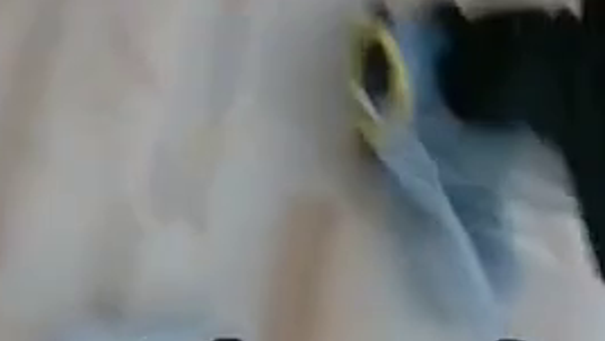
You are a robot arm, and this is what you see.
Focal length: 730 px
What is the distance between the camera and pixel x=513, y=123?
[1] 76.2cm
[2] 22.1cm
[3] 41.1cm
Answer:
3
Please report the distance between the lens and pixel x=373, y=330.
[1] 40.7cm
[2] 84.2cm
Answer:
1
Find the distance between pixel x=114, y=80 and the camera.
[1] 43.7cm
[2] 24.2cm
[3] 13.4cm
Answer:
1
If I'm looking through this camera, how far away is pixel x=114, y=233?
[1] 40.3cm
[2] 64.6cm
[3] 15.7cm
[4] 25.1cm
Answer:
1
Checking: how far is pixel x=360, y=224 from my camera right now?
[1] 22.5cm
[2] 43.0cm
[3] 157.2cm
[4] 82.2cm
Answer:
2
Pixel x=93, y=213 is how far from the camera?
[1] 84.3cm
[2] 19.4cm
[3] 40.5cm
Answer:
3
